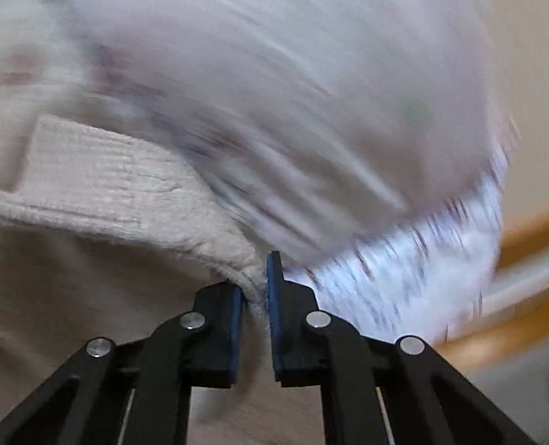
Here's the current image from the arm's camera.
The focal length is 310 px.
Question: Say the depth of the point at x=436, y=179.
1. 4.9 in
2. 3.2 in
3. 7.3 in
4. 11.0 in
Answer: 4. 11.0 in

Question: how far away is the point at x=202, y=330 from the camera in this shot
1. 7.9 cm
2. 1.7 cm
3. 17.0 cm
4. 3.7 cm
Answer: 1. 7.9 cm

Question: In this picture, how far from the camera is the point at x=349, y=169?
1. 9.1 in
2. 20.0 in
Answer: 1. 9.1 in

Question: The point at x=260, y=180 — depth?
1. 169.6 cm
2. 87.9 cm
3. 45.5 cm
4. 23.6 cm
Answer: 4. 23.6 cm

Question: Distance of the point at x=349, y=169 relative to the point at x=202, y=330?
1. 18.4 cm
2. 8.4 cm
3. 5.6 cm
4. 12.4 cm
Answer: 1. 18.4 cm

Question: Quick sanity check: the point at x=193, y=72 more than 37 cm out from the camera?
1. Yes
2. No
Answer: 2. No

